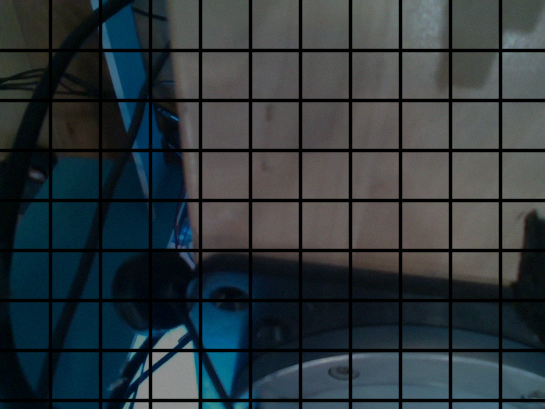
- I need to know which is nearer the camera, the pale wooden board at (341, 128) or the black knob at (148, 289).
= pale wooden board
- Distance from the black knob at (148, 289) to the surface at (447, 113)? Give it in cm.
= 10.1
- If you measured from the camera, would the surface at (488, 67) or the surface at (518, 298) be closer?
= surface at (488, 67)
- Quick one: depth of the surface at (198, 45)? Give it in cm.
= 10.4
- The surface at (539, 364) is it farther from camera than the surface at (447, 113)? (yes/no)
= yes
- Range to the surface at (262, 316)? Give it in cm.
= 15.7
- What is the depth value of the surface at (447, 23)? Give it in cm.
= 9.5
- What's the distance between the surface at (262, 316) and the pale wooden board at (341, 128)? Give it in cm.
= 6.9
